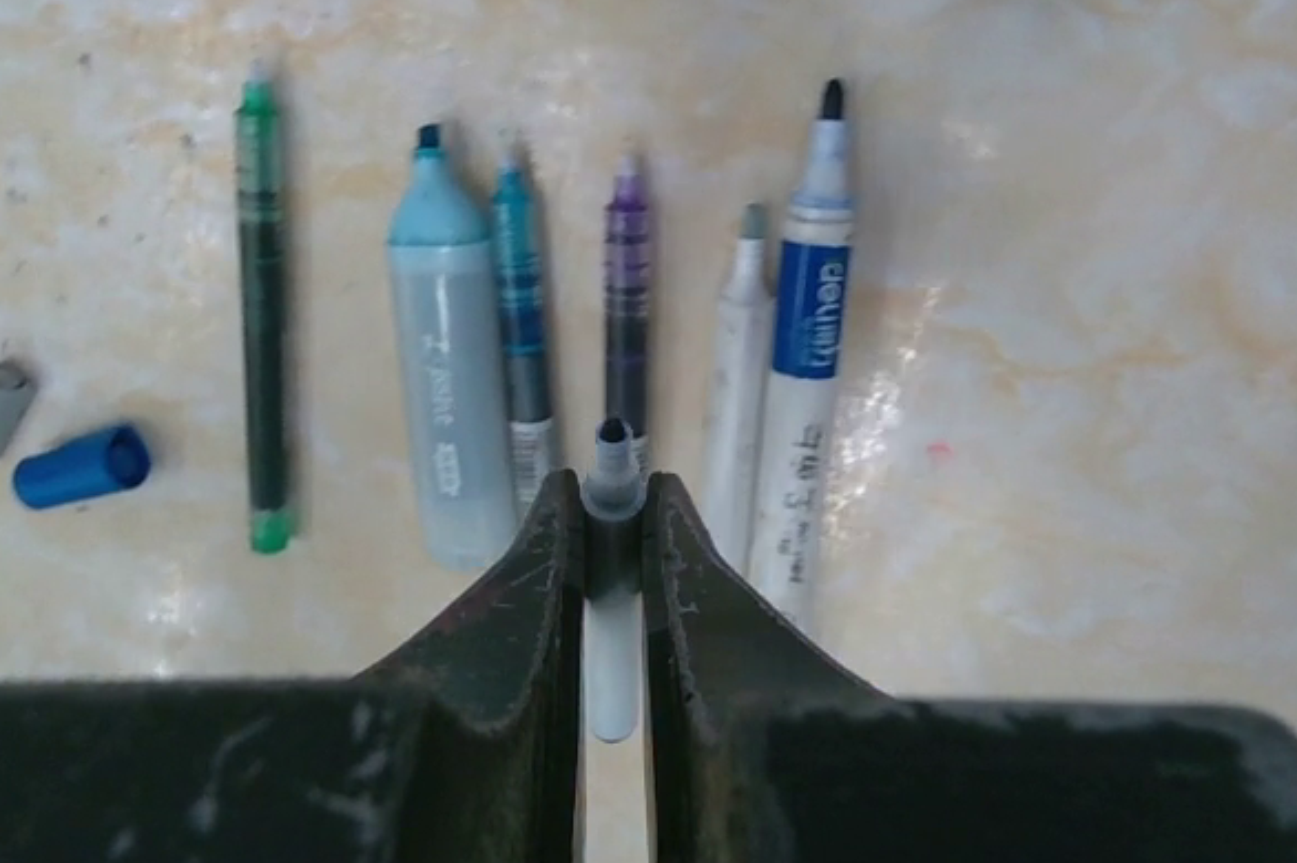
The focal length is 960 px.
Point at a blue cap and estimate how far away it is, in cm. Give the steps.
Location: (98, 465)
Endpoints: (14, 489), (147, 449)
Size in the image = sqrt((147 - 14)^2 + (489 - 449)^2) = 139 px
Real size ≈ 3.5 cm
Distance = focal length * real size / size in the image = 960 * 3.5 / 139 = 24.2 cm
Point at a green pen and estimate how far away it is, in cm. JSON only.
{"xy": [260, 144], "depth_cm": 21.1}
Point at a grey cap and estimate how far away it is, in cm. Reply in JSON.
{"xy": [5, 388], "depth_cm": 24.4}
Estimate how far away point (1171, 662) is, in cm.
21.7
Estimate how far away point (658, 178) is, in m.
0.204
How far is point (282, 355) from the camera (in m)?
0.229
